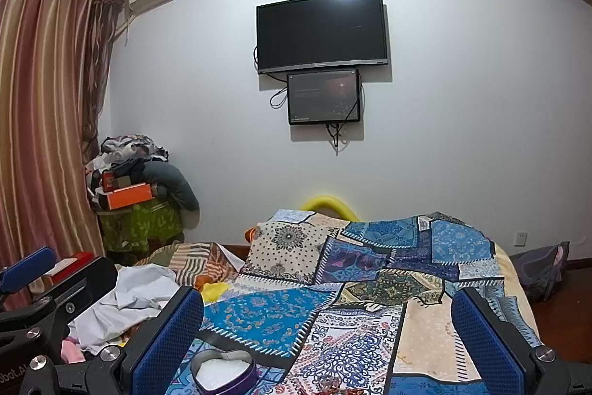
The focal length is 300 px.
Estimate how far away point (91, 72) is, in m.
1.53
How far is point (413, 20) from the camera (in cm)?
139.1
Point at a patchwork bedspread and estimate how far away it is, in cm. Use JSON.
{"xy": [348, 305], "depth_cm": 56.5}
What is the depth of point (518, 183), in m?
1.51
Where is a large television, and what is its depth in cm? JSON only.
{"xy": [335, 30], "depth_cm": 142.7}
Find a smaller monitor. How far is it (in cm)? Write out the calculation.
Location: (319, 96)
Opposite edges: (287, 99), (359, 94)
Span in the image = √((359 - 287)² + (99 - 94)²) = 72 px
True span ≈ 39.0 cm
Distance from the camera = focal length × true span / span in the image = 300 × 39.0 / 72 = 162.5 cm
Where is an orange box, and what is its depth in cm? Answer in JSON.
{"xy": [134, 194], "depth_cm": 146.4}
